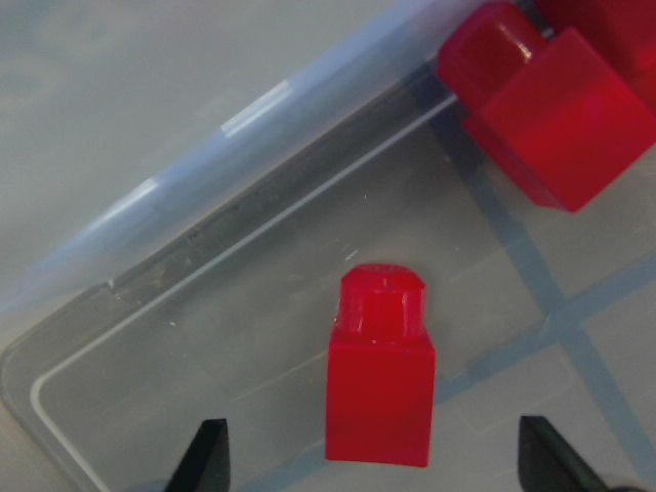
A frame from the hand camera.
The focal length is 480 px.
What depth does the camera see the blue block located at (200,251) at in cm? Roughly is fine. Blue block not visible.
Quick one: depth of the red block located at (379,374) in cm? Roughly is fine. 14 cm.
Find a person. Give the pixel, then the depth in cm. Not visible.
So how far away from us is the surface at (638,164) in this picture in cm? Roughly is fine. 16 cm.
